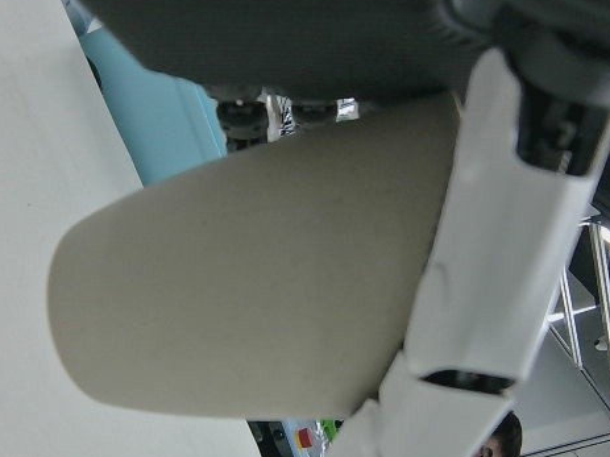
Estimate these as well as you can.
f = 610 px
**Depth estimate for pixel x=373, y=141, please.**
Approximately 4.4 inches.

**Range to pixel x=476, y=414?**
Approximately 3.5 inches.

**I want to know how far pixel x=55, y=112 is from pixel x=264, y=232.**
Approximately 17.2 inches.

**Is pixel x=55, y=112 nearer to the point the photo was taken from than pixel x=112, y=240? Return a boolean.**
False

